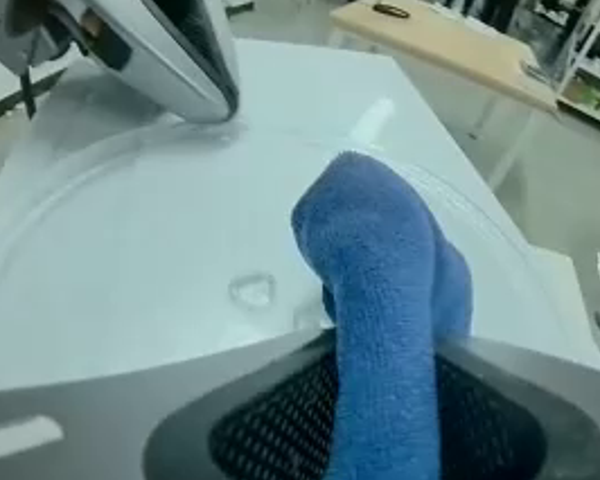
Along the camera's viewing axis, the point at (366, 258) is 9.2 cm out.
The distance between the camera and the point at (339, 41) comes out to 121.5 cm.
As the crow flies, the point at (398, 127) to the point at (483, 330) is 16.0 cm.
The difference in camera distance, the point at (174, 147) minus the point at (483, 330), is 4.1 cm.
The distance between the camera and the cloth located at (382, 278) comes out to 8.9 cm.
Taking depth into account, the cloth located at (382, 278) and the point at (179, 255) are 10.1 cm apart.
